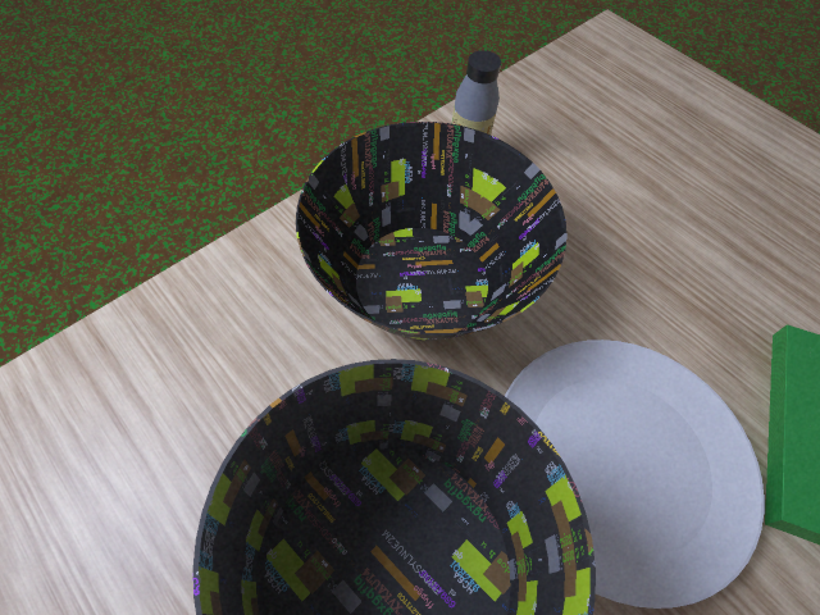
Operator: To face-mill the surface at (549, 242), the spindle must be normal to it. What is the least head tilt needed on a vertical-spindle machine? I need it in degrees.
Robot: 67
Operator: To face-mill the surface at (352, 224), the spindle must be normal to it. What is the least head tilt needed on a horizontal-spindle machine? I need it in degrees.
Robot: 26
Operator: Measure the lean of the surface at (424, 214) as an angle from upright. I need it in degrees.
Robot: 26
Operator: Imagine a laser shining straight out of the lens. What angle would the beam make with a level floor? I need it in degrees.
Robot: 60
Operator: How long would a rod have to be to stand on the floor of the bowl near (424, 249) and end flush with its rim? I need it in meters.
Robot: 0.095
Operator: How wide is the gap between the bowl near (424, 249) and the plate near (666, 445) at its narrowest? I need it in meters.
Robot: 0.052
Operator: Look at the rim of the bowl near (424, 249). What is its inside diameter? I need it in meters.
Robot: 0.214
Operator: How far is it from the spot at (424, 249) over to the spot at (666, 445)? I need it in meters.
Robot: 0.273
